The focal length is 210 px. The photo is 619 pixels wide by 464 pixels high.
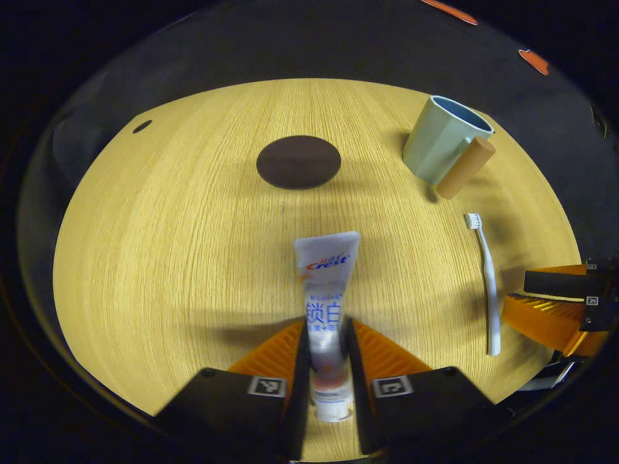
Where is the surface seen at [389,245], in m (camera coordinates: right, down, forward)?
(0.067, 0.013, 0.161)

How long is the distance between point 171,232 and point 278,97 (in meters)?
0.310

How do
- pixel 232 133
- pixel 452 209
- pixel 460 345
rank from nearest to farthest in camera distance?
pixel 460 345 < pixel 452 209 < pixel 232 133

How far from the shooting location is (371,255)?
0.522 feet

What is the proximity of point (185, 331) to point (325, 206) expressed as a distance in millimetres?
181

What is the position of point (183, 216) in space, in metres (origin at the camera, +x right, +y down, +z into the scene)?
(-0.131, -0.019, 0.183)

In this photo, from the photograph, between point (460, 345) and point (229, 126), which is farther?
point (229, 126)

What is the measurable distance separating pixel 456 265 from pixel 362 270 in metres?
0.093

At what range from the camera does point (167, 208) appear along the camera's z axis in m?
0.189

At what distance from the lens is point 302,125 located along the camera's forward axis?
240 mm

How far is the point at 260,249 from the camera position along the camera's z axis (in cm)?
16.4

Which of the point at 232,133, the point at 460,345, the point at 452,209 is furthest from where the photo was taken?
the point at 232,133

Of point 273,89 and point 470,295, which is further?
point 273,89

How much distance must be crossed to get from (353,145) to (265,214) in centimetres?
13.6

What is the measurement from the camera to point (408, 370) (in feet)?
0.222

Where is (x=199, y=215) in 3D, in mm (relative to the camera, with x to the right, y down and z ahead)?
(-110, -19, 182)

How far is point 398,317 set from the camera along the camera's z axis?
136 mm

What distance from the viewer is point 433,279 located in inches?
5.78

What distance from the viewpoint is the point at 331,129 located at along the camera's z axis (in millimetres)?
233

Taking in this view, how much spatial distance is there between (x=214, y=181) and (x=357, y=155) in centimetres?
16.0

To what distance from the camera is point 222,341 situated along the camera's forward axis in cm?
13.1

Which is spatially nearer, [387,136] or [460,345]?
[460,345]

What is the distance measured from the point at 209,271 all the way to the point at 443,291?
201 millimetres
